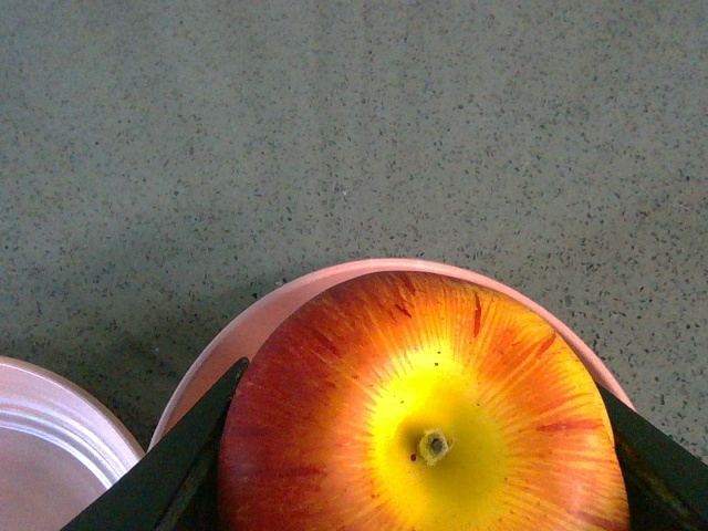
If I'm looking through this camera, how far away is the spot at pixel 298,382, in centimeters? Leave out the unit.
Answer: 6.9
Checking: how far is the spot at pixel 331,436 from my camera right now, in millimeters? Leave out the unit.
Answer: 65
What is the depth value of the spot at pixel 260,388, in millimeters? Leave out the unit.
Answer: 71
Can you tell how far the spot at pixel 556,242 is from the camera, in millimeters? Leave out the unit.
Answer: 209
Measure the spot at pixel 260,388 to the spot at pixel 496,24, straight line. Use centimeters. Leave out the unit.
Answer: 29.5
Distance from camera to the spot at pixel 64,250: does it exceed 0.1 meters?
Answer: yes
